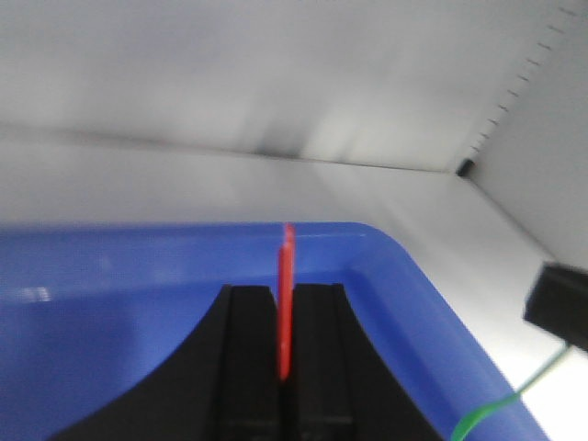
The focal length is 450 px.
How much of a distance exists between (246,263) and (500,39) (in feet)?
1.285

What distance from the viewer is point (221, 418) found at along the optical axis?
0.222ft

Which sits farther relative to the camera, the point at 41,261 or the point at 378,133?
the point at 378,133

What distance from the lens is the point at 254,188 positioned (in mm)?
399

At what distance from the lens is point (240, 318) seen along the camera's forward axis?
3.62 inches

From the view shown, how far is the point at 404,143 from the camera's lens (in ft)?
1.802

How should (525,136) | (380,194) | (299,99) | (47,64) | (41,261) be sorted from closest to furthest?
(41,261), (47,64), (299,99), (380,194), (525,136)

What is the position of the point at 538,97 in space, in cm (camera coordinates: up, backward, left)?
(12.0, -53.8, -30.0)

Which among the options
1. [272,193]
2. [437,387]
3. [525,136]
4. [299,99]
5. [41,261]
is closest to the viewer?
[41,261]

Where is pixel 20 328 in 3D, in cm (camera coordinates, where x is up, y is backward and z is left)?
(-6.2, -21.8, 12.6)

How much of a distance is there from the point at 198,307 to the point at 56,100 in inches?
7.93

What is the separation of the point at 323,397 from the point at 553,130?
1.816 ft

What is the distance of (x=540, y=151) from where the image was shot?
53.2 centimetres

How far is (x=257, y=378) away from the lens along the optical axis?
7.6 cm

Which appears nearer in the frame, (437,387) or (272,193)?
(437,387)

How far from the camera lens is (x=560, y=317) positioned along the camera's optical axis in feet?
0.607

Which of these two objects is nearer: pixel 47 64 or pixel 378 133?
pixel 47 64

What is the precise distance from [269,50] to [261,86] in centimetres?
3.4

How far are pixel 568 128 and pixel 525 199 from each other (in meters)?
0.092

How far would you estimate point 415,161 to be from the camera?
581 mm

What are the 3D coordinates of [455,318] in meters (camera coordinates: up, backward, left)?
(-0.079, -0.305, -0.114)

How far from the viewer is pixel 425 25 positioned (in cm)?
44.3

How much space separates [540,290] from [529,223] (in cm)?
39.3
